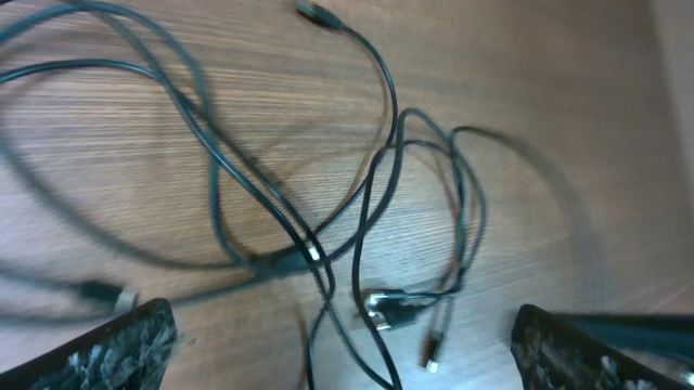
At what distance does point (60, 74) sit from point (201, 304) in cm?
13.2

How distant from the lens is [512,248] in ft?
1.047

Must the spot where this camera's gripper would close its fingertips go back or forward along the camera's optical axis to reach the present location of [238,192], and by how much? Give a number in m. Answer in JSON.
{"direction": "forward", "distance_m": 0.106}

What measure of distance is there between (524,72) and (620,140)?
0.212 meters

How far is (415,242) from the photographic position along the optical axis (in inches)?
10.36

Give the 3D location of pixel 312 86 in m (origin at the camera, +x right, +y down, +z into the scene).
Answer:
(-0.023, -0.074, 0.236)

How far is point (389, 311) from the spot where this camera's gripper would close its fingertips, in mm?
156

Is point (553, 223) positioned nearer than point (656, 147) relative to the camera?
Yes

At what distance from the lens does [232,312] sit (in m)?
0.191

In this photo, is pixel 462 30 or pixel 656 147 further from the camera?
pixel 656 147

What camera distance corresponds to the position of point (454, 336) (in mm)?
270

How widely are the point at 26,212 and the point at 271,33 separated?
163 mm

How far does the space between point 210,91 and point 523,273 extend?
300mm

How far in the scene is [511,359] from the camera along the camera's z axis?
30.0 centimetres

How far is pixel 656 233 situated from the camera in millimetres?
482

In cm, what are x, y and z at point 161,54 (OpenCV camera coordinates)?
(-10.2, -7.7, 19.0)

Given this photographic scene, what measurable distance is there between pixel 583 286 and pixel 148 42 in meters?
0.443

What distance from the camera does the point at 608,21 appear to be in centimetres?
49.6

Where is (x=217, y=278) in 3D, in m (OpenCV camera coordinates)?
(-0.070, 0.045, 0.190)

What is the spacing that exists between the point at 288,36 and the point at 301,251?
0.463 feet

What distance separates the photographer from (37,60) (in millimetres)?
163

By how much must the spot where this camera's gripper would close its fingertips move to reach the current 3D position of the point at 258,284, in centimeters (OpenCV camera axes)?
(-5.0, 1.7, 10.5)

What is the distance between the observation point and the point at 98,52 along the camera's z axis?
17.5 cm

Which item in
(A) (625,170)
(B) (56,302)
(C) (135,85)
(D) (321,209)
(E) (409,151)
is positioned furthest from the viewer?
(A) (625,170)

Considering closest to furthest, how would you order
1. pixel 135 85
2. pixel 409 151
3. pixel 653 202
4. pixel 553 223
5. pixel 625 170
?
pixel 135 85
pixel 409 151
pixel 553 223
pixel 625 170
pixel 653 202

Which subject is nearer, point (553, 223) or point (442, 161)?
point (442, 161)

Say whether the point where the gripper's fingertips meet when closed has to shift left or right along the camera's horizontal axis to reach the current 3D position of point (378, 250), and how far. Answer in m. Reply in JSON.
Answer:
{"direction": "right", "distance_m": 0.023}
